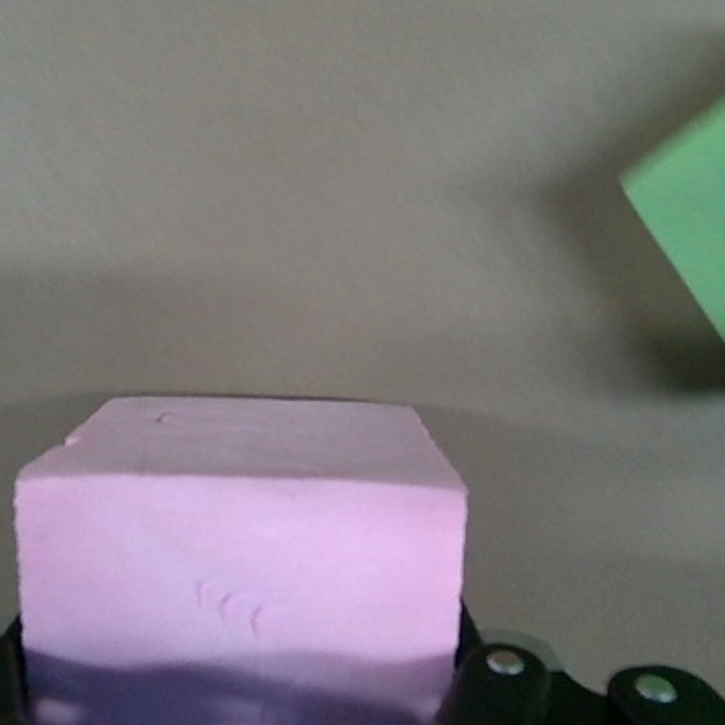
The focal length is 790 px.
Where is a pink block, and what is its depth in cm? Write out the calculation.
Pixel: (244, 561)
Opposite edges: (21, 591), (460, 591)
Size in the image = 460 - 21 = 439 px
Physical size ~ 6.0 cm
Distance from the camera = focal length * physical size / size in the image = 790 * 6.0 / 439 = 10.8 cm
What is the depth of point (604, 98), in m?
0.173
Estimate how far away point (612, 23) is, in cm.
17.2
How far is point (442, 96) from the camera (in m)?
0.173
